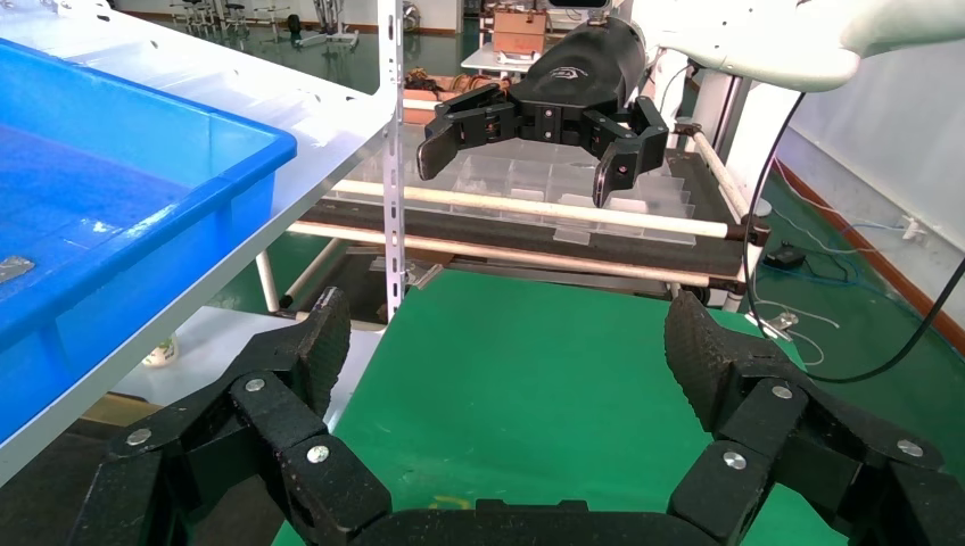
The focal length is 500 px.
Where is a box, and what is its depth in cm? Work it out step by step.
Location: (517, 27)
Edges: (494, 31), (544, 34)
Apparent span = sqrt((544 - 494)^2 + (34 - 31)^2) = 50 px
Actual span ≈ 31.5 cm
Distance from the camera = focal length * actual span / apparent span = 500 * 31.5 / 50 = 315.0 cm
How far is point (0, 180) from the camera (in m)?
0.34
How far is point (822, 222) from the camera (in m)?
2.92
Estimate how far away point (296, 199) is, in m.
0.43
